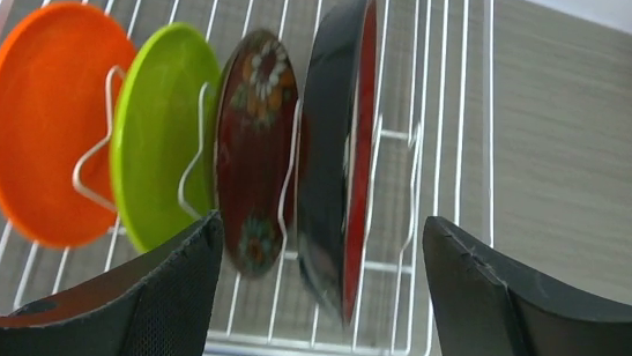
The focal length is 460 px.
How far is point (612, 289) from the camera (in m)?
0.402
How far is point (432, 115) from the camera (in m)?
0.415
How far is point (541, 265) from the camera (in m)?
0.395
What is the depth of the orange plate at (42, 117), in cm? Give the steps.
Real span ~ 13.5 cm
Opposite edges: (38, 241), (67, 1)
Apparent span = sqrt((67 - 38)**2 + (241 - 1)**2) = 242 px
Depth = focal length * real span / apparent span = 460 * 13.5 / 242 = 25.7 cm
